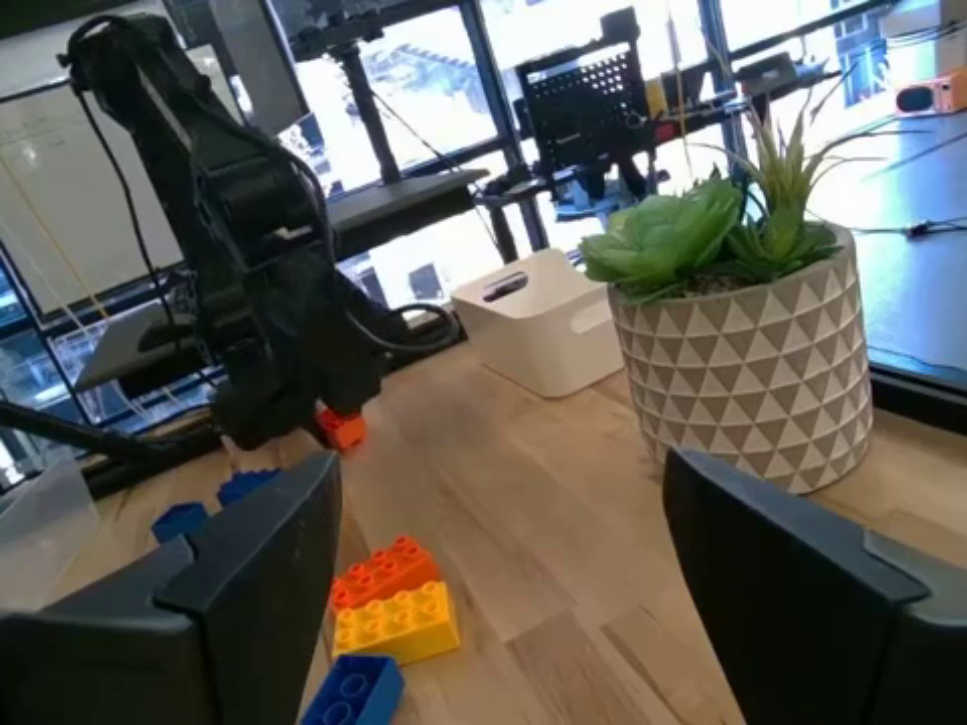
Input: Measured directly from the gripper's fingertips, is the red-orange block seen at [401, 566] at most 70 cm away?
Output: Yes
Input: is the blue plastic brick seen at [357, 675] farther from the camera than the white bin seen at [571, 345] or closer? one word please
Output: Closer
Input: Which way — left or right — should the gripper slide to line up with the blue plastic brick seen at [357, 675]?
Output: Left
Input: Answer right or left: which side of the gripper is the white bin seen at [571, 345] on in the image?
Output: Right
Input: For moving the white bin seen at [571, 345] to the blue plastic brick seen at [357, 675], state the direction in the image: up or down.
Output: Down
